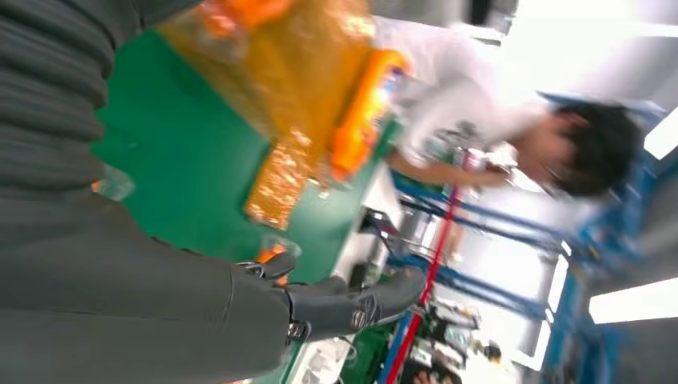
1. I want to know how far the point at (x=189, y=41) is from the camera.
31.6 cm
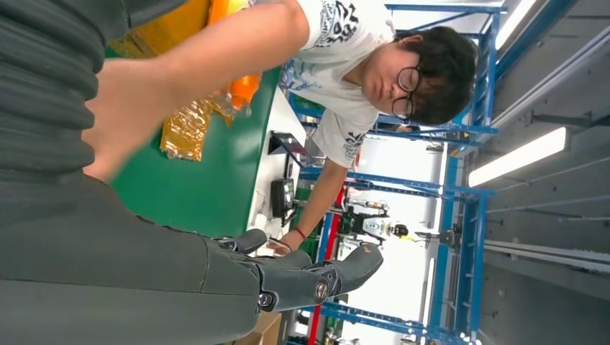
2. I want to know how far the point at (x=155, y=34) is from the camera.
40.5 cm
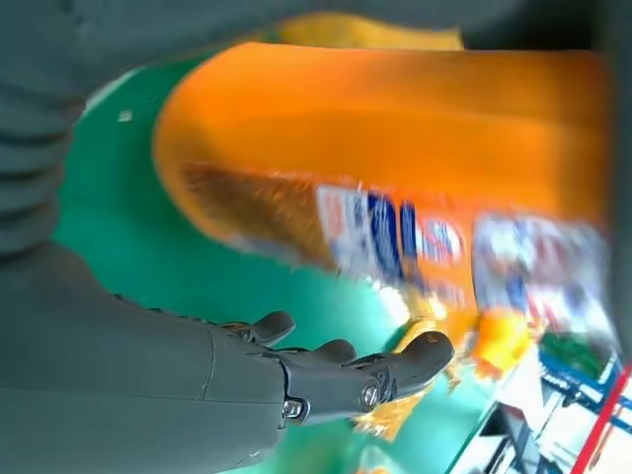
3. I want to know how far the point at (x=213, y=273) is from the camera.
25.2 cm
